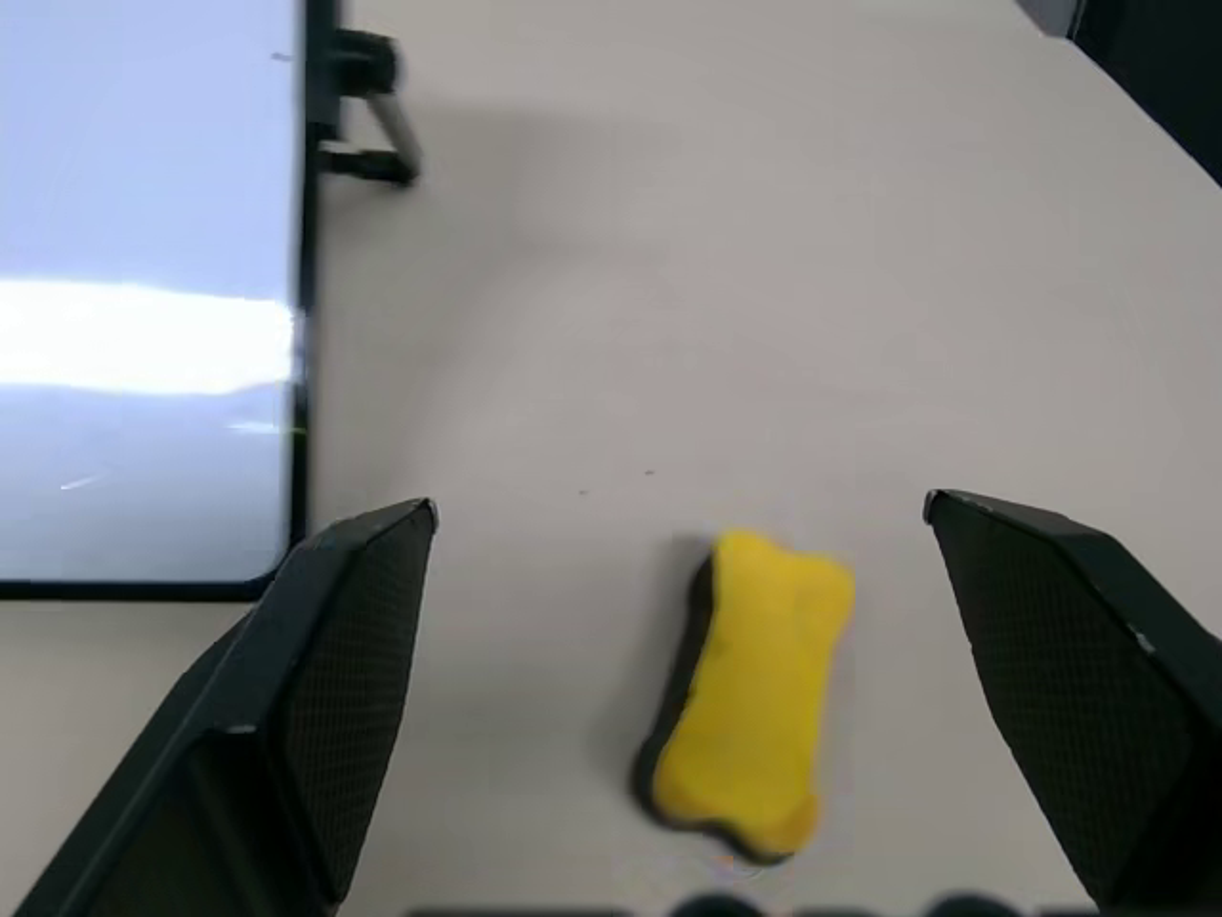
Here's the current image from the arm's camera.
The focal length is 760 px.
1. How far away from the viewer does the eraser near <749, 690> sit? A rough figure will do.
Looks like 18 cm.
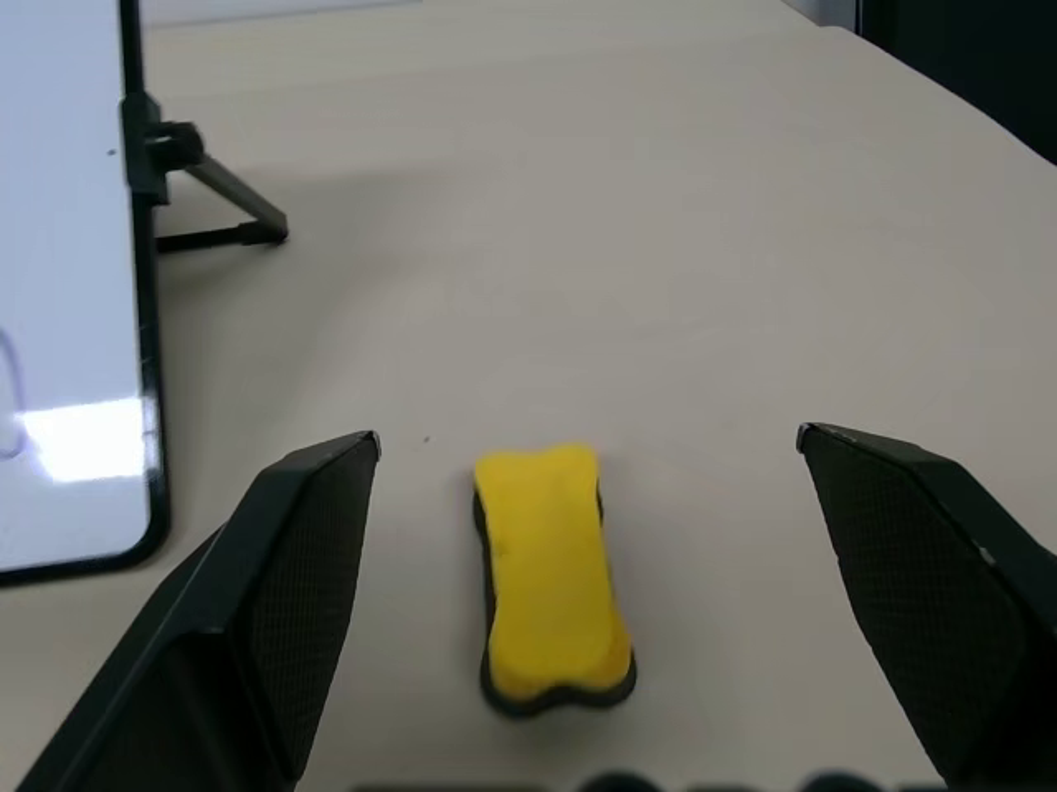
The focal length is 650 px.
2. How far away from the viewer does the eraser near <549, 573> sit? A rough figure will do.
Looks like 17 cm.
